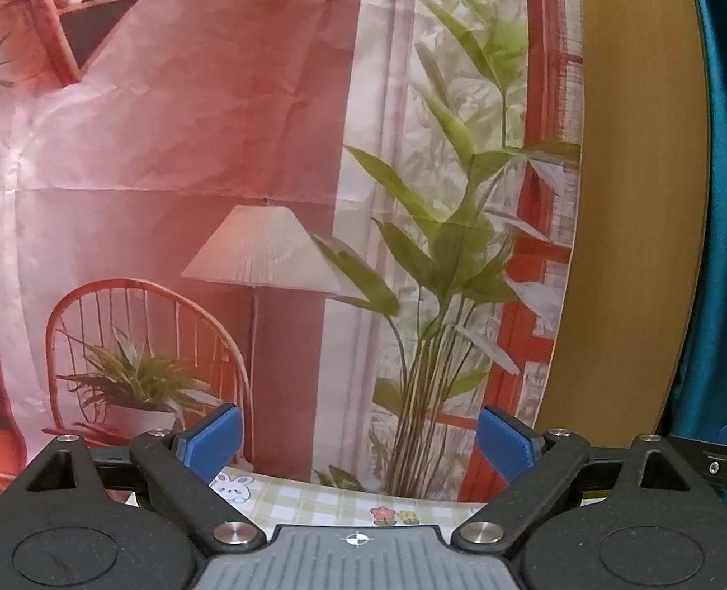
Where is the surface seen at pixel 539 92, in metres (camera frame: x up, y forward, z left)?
(0.310, 0.555, -0.266)

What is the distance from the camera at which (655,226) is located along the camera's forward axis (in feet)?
1.942

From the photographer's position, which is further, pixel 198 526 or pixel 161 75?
pixel 161 75

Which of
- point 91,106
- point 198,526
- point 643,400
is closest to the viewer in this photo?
point 198,526

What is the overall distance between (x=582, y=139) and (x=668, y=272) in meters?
0.270

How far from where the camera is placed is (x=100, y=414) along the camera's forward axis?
647 mm

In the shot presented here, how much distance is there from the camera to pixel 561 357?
2.165 ft

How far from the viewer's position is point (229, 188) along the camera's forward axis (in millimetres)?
559

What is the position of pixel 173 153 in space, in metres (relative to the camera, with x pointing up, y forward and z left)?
(0.204, 0.541, 0.269)

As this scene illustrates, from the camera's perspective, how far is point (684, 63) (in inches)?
20.77

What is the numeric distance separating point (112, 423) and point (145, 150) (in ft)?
1.576

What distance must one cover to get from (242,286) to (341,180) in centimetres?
20.4

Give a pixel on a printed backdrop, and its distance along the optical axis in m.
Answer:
(254,157), 0.554 m

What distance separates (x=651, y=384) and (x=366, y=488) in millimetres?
549

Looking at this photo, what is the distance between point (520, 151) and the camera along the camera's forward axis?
1.885 feet

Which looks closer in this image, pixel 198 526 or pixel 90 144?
pixel 198 526

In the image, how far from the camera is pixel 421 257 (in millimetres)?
602

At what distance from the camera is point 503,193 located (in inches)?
23.08
